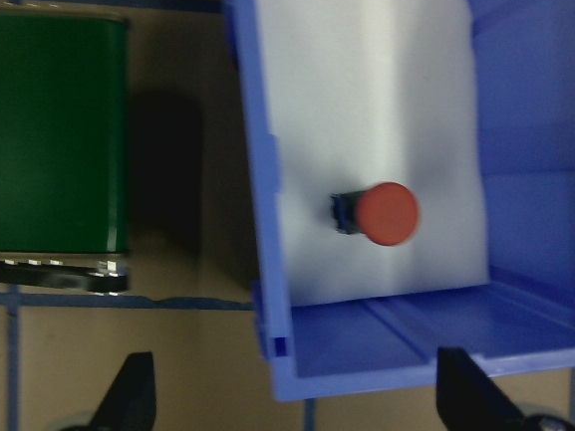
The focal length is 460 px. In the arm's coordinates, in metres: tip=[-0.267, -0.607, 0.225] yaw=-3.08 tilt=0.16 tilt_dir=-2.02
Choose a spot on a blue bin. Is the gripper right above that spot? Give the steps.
Blue bin: pixel (513, 322)
Where the gripper would land: (268, 304)
Error right in the picture ≈ 0.170 m
Error up in the picture ≈ -0.028 m
Picture right, in the arm's axes = (cos(yaw), sin(yaw)) = (cos(-3.08), sin(-3.08)) = (-0.998, -0.062)
Picture up, in the arm's axes = (-sin(yaw), cos(yaw)) = (0.062, -0.998)
Move = error right × picture right + error up × picture up = 0.170 × (-0.998, -0.062) + (-0.028) × (0.062, -0.998) = (-0.171, 0.017) m
Goal = tip + move = (-0.267, -0.607) + (-0.171, 0.017) = (-0.438, -0.590) m
Distance to move = √((-0.171)² + 0.017²) = 0.172 m
Lined up (within 0.02 m)? 0.172 ≥ 0.02, so no
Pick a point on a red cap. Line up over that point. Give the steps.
Red cap: pixel (388, 212)
Where the gripper would land: (268, 304)
Error right in the picture ≈ 0.083 m
Error up in the picture ≈ 0.047 m
Picture right, in the arm's axes = (cos(yaw), sin(yaw)) = (cos(-3.08), sin(-3.08)) = (-0.998, -0.062)
Picture up, in the arm's axes = (-sin(yaw), cos(yaw)) = (0.062, -0.998)
Move = error right × picture right + error up × picture up = 0.083 × (-0.998, -0.062) + 0.047 × (0.062, -0.998) = (-0.080, -0.052) m
Goal = tip + move = (-0.267, -0.607) + (-0.080, -0.052) = (-0.347, -0.659) m
Distance to move = √((-0.080)² + (-0.052)²) = 0.095 m
Already lined up (within 0.02 m)? 0.095 ≥ 0.02, so no
